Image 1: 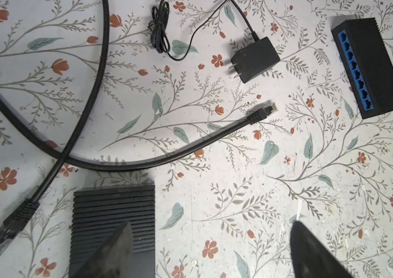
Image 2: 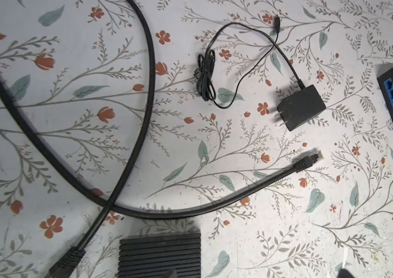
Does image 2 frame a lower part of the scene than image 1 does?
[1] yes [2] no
[2] no
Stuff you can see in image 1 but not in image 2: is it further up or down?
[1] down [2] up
[1] down
